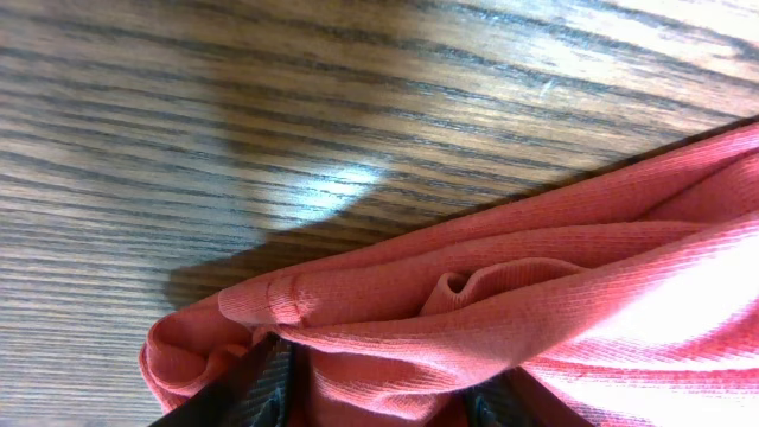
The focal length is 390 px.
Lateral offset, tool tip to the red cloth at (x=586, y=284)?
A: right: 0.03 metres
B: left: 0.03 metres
A

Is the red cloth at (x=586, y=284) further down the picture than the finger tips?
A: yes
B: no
B

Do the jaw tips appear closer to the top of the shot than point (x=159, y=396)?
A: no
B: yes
B

